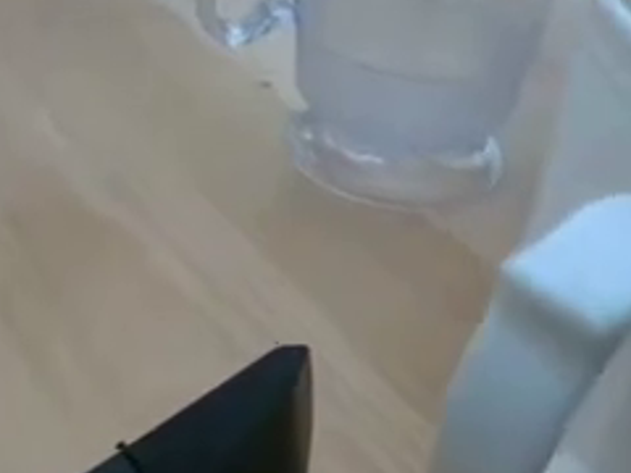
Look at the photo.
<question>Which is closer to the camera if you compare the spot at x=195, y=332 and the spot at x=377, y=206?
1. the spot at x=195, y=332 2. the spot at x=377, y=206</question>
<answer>1.</answer>
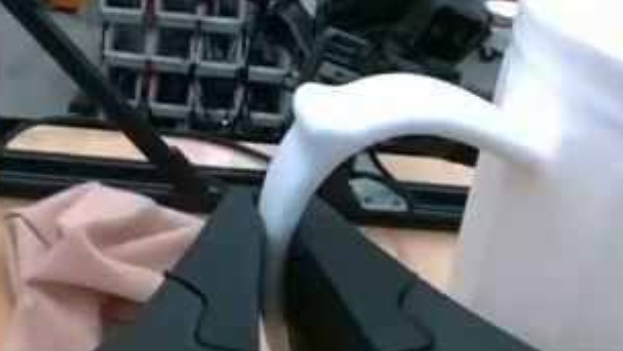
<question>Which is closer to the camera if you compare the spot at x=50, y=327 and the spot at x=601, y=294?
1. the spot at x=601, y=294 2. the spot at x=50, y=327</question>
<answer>1.</answer>
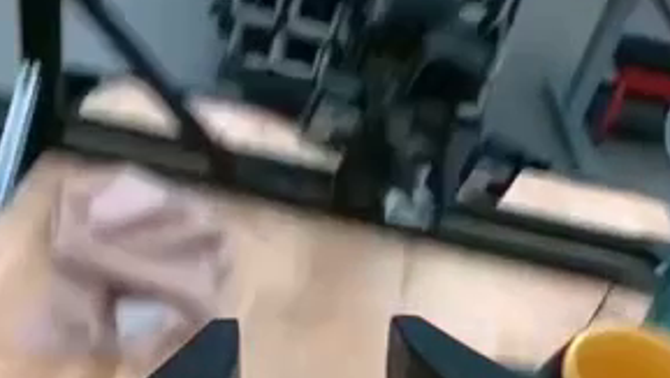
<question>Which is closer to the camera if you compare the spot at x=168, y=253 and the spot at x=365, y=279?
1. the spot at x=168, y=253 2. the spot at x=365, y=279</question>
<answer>1.</answer>
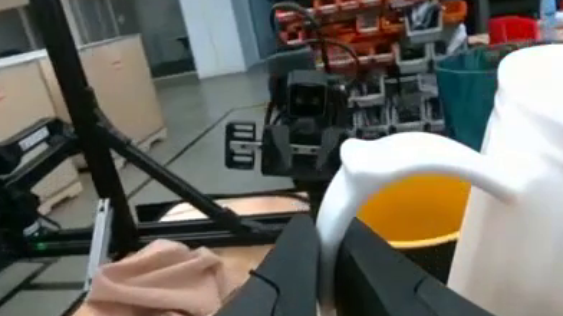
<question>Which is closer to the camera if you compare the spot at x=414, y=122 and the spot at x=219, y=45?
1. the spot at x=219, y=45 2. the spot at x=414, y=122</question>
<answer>2.</answer>
